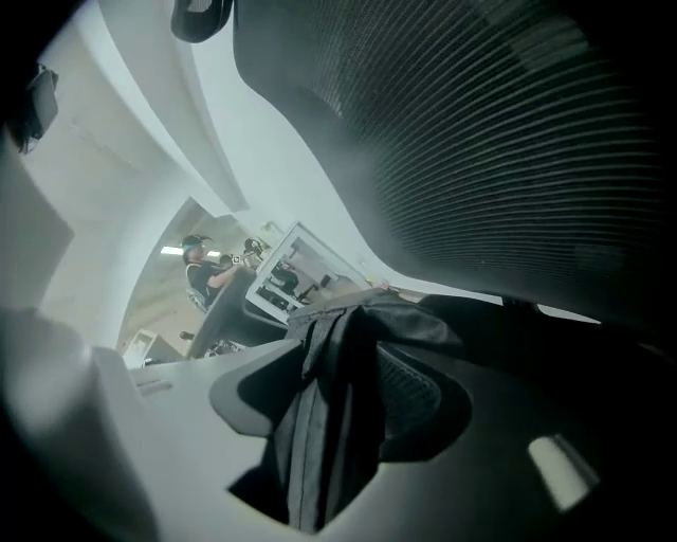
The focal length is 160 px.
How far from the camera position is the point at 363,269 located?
1.014m

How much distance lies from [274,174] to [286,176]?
86 millimetres

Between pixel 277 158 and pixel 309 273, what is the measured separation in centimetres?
159.7

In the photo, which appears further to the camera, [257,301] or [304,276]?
[304,276]

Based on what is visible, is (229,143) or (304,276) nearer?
(229,143)

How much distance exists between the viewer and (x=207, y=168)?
77.4cm

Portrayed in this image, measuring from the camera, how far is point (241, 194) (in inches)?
49.61

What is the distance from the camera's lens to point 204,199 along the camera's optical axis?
1.491 meters

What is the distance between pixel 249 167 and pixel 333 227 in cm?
54.3

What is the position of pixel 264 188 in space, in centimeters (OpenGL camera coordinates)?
(-42.6, 44.5, -81.8)

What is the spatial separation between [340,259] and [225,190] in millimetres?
1170

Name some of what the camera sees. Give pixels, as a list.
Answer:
- mesh backrest [477,137]
- bag fabric [316,445]

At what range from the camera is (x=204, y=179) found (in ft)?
2.685

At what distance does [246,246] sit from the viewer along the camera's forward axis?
1810mm

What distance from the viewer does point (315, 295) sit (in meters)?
2.119

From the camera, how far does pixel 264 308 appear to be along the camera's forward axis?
0.885 meters

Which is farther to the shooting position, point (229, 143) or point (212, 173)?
point (212, 173)

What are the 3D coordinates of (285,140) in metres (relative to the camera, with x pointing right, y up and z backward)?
(-0.154, 0.359, -0.372)
